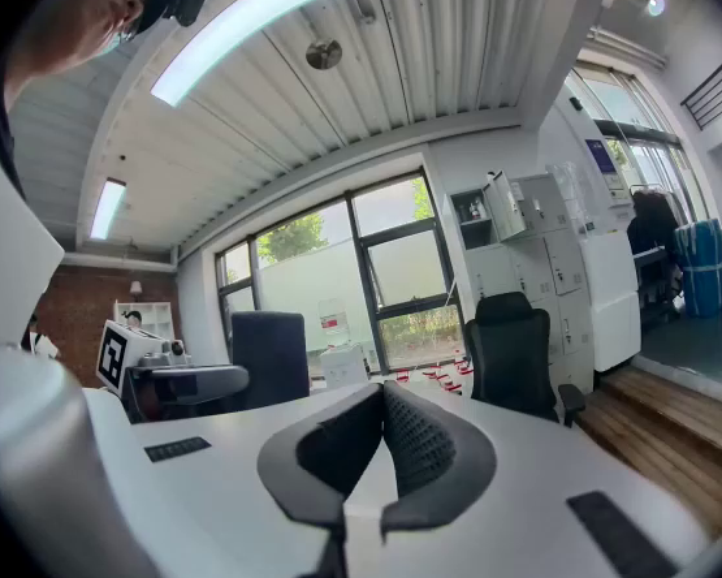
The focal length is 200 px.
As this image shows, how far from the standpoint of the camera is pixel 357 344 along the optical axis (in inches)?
75.63

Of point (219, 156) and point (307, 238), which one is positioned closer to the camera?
point (219, 156)

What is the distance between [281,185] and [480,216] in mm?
2247

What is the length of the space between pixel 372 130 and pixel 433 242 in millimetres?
1426

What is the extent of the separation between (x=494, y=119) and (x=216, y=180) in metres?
3.272

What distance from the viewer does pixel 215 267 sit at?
10.415ft

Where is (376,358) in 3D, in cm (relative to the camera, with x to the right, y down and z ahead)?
(17.4, 81.4, 222.2)

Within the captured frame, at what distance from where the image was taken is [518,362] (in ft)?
3.025

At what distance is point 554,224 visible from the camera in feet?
3.318

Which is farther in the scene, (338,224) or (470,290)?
(338,224)

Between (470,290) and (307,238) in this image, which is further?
(307,238)

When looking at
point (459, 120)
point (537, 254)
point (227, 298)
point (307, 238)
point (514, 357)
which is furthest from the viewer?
point (227, 298)

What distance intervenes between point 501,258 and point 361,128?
187.8 centimetres

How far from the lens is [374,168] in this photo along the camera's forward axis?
1999mm

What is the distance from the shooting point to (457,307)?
1955mm

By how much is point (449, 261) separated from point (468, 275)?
0.816 m

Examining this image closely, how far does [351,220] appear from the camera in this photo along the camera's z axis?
228.5cm

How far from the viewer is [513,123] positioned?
1.372 m

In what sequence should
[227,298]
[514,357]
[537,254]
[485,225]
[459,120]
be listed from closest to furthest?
[514,357]
[537,254]
[485,225]
[459,120]
[227,298]

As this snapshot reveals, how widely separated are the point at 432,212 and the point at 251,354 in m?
2.274

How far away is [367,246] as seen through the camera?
2290 mm

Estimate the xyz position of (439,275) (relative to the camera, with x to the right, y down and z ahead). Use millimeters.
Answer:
(868, -152, 2082)

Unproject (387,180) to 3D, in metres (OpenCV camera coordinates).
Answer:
(0.303, -1.342, 2.224)
